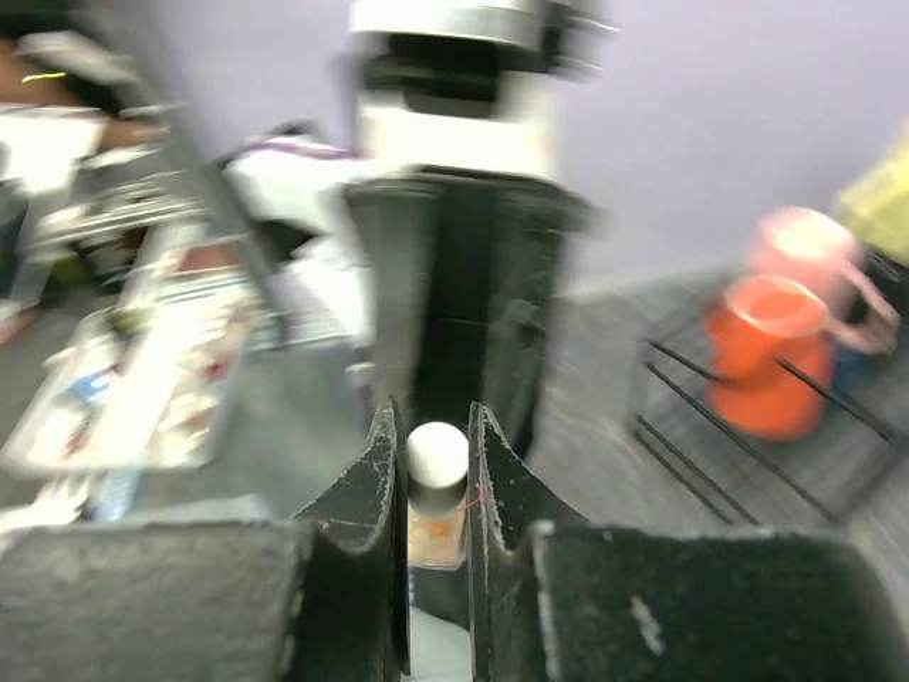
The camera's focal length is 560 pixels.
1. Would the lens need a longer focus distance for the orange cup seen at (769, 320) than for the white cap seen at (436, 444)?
Yes.
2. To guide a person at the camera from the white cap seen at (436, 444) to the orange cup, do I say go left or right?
Right.
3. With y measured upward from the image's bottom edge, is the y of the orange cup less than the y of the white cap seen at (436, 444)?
No.
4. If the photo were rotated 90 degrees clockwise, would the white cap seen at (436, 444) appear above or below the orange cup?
Above.
